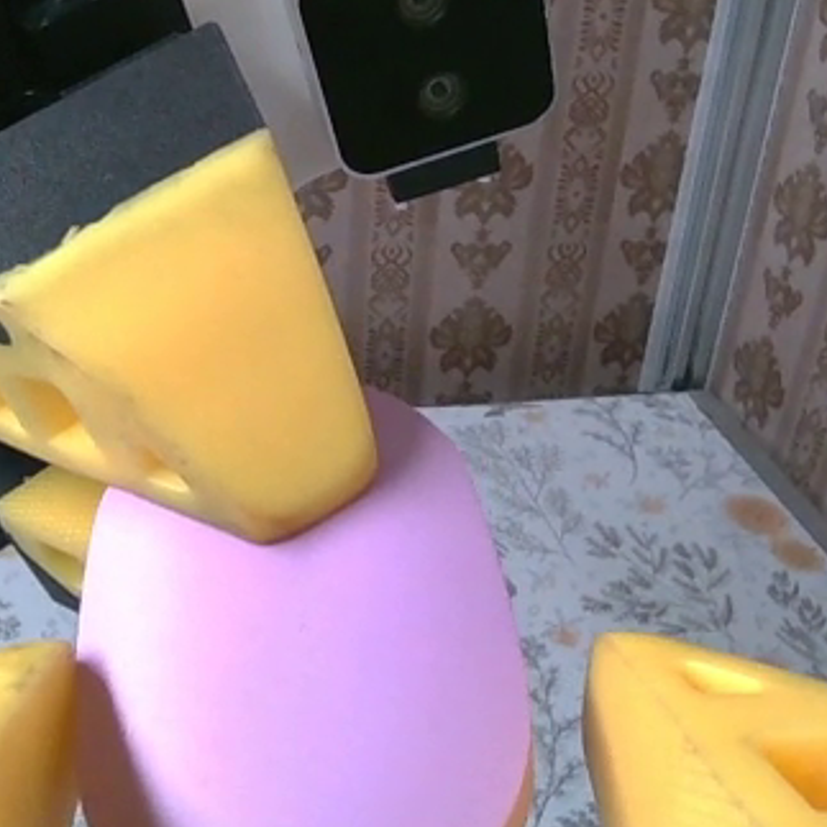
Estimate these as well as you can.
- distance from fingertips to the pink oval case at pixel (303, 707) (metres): 0.016
